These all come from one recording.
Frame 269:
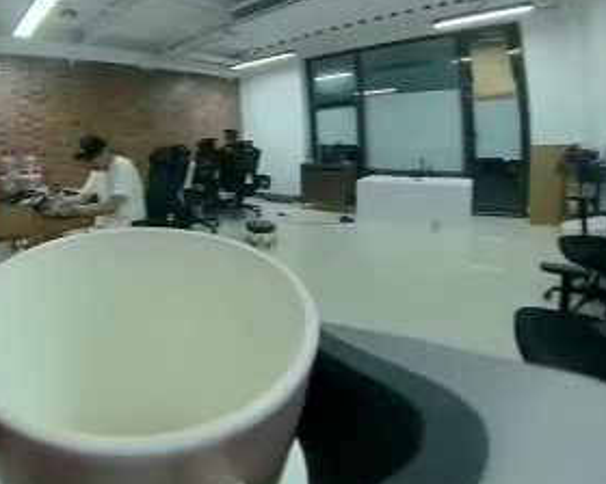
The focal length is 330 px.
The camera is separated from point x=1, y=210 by 1.62 m.
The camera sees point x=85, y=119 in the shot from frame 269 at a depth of 3.46 m.
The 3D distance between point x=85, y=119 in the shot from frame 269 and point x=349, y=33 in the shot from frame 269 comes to 4.29 m.
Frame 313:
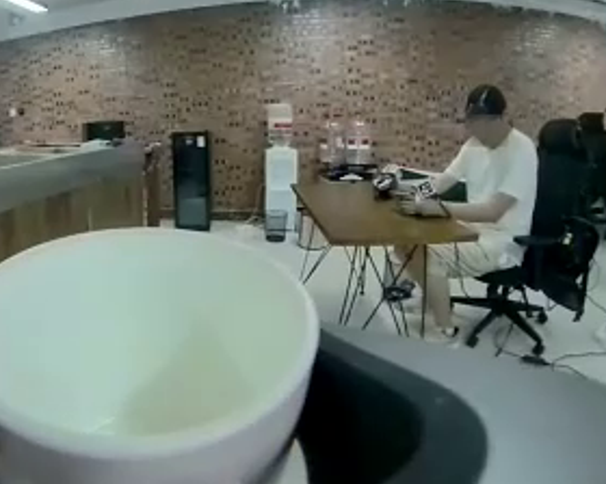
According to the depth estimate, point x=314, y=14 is 3.17 m from the camera.
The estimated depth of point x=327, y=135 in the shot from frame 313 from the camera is 3.53 m.
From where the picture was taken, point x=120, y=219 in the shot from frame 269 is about 1.99 m away.
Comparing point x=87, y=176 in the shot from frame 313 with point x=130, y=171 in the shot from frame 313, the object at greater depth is point x=130, y=171 in the shot from frame 313.
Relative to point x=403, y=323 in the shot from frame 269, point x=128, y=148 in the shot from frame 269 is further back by 1.67 m.
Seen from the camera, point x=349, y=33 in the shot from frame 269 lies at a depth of 4.81 m.
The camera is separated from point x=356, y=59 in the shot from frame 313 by 3.41 m.
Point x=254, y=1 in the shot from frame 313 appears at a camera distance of 2.96 m.
